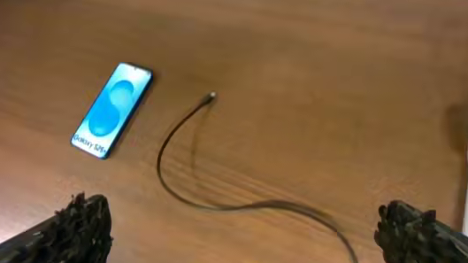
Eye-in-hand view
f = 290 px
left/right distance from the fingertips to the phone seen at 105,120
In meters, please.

left: 0.234

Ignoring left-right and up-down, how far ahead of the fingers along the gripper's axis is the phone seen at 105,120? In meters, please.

0.336

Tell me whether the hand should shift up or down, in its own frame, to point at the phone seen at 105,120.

down

